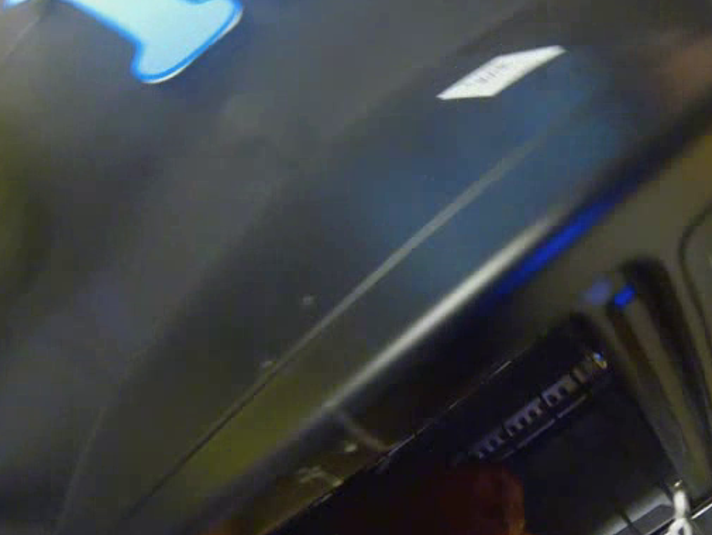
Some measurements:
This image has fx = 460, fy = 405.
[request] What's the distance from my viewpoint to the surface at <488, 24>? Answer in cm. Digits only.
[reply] 32.3
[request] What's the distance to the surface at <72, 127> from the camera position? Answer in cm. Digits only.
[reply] 31.8
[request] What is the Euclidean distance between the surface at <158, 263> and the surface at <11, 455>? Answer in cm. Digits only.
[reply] 32.6
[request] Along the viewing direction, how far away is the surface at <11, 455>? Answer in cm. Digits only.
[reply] 36.4
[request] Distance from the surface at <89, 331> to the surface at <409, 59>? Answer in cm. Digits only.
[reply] 38.8
